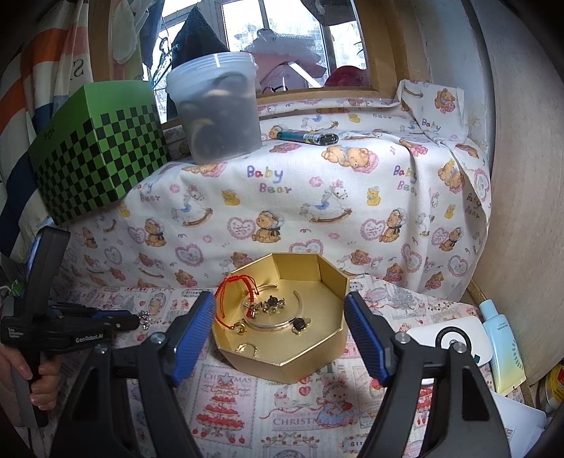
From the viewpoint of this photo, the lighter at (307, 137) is 0.188 m away.
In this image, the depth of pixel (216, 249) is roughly 0.228 m.
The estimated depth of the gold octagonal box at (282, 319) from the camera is 0.196 m.
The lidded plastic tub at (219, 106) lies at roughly 0.162 m from the camera.
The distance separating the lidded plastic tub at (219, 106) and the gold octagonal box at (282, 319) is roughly 0.207 m.
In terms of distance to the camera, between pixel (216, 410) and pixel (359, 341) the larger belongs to pixel (216, 410).
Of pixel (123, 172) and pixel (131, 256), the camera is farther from pixel (131, 256).
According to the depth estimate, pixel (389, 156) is 0.162 m from the camera.
